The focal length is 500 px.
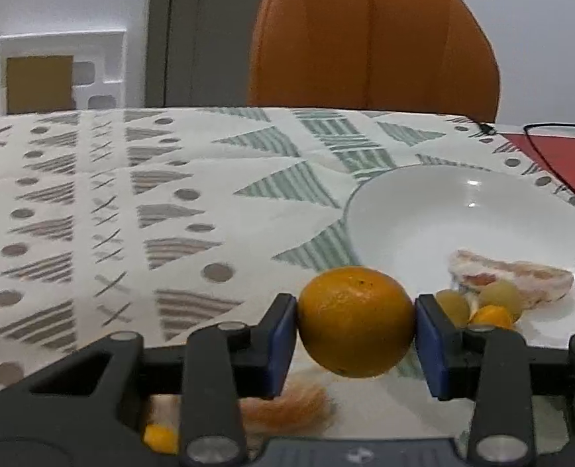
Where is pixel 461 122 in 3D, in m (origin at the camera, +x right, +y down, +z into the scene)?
(0.211, -0.135, 0.565)

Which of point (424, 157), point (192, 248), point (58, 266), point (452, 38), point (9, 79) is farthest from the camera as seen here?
point (9, 79)

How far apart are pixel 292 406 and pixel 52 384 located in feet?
0.461

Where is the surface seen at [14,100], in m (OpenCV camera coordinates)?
(-0.937, -0.418, 1.439)

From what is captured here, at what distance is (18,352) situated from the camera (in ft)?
0.731

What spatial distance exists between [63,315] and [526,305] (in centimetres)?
27.1

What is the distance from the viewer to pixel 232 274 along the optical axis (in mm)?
290

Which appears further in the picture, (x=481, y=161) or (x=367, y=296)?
(x=481, y=161)

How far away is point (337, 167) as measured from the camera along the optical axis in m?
0.419

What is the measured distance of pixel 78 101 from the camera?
1543 mm

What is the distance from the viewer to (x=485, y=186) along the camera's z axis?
0.359m

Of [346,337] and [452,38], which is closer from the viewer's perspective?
[346,337]

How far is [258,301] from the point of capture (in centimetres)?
27.9

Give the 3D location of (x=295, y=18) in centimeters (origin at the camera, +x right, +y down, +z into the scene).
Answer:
(0.5, -31.4, 67.7)

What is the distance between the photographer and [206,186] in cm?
37.0

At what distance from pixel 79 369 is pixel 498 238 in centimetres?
32.5

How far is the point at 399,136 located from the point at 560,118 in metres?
0.749

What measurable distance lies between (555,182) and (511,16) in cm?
93.0

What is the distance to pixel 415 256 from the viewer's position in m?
0.320

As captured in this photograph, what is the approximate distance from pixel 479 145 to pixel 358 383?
1.169ft

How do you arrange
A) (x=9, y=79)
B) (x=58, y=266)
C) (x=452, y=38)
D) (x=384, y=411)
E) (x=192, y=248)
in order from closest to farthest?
(x=384, y=411), (x=58, y=266), (x=192, y=248), (x=452, y=38), (x=9, y=79)

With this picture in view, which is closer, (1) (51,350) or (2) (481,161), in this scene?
(1) (51,350)

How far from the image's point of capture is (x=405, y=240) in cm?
32.6
